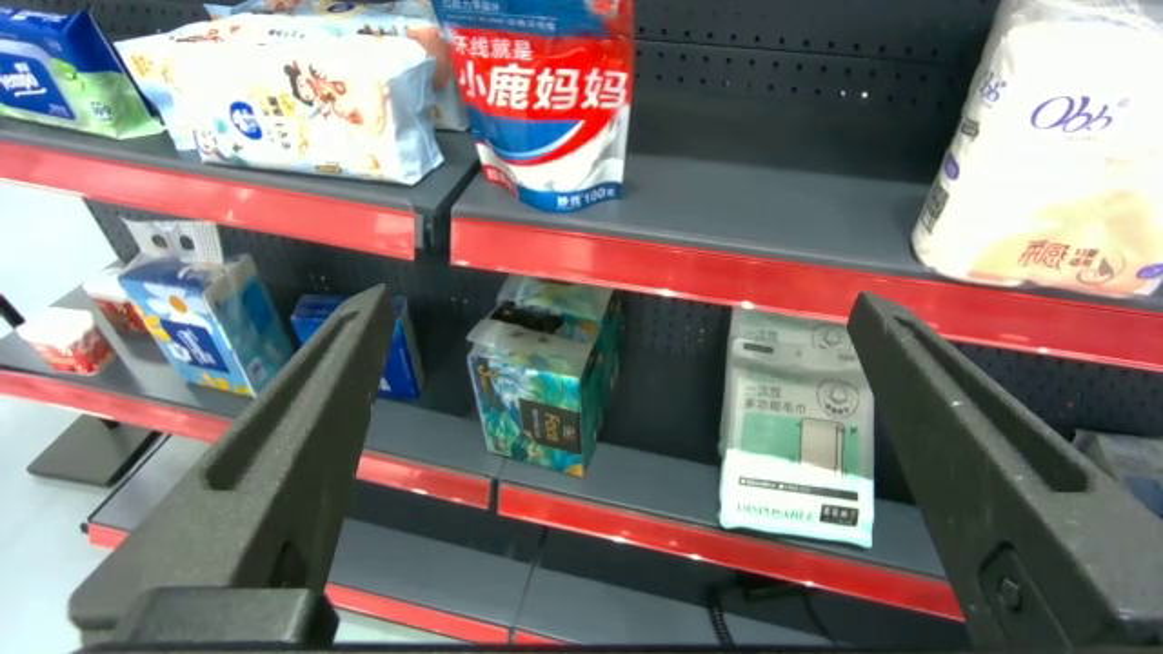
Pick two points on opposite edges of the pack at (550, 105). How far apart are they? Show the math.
True span ≈ 12.5 cm
Edge pixels: (467, 105), (629, 105)
Span in the image = 629 - 467 = 162 px
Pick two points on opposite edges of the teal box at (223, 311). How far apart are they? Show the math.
True span ≈ 15.9 cm
Edge pixels: (162, 350), (262, 287)
Span in the image = √((262 - 162)² + (350 - 287)²) = 118 px
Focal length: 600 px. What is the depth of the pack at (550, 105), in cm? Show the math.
Depth = focal length × true span / span in the image = 600 × 12.5 / 162 = 46.3 cm
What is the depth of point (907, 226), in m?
0.479
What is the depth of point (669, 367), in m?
0.871
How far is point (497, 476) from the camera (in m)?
0.739
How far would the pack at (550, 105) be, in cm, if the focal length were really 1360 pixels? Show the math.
Depth = focal length × true span / span in the image = 1360 × 12.5 / 162 = 104.9 cm
